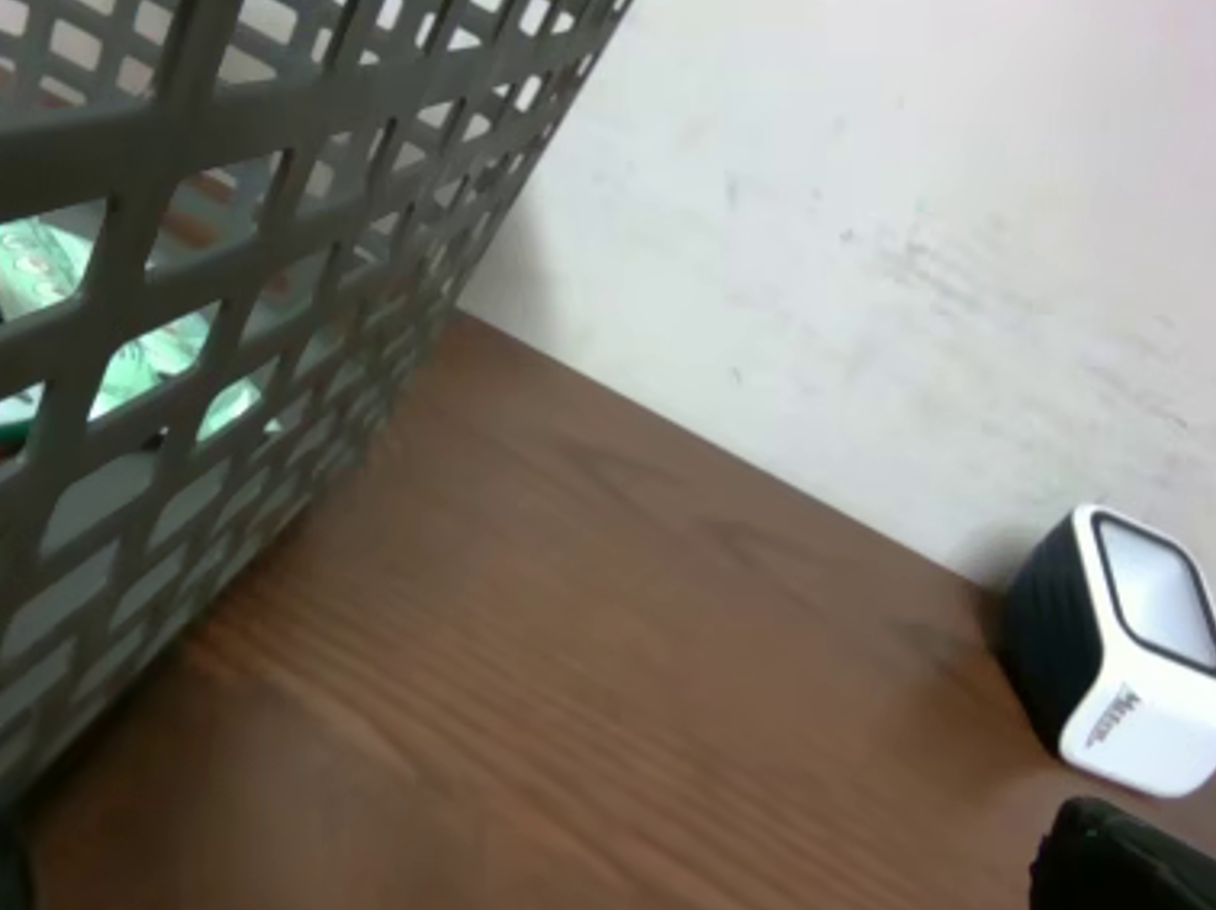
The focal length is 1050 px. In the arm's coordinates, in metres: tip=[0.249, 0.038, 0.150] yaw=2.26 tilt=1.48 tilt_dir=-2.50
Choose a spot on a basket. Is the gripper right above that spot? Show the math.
Basket: pixel (56, 81)
Going straight down, the gripper lands: below the image
Gap right in the image ≈ -0.164 m
Gap up in the image ≈ 0.362 m
Image right, in the arm's axes = (cos(yaw), sin(yaw)) = (cos(2.26), sin(2.26)) = (-0.636, 0.772)
Image up, in the arm's axes = (-sin(yaw), cos(yaw)) = (-0.772, -0.636)
Move = gap right × image right + gap up × image up = -0.164 × (-0.636, 0.772) + 0.362 × (-0.772, -0.636) = (-0.175, -0.357) m
New position = tip + move = (0.249, 0.038) + (-0.175, -0.357) = (0.074, -0.319) m
Distance to move = √((-0.175)² + (-0.357)²) = 0.398 m
Lined up (within 0.02 m)? 0.398 ≥ 0.02, so no
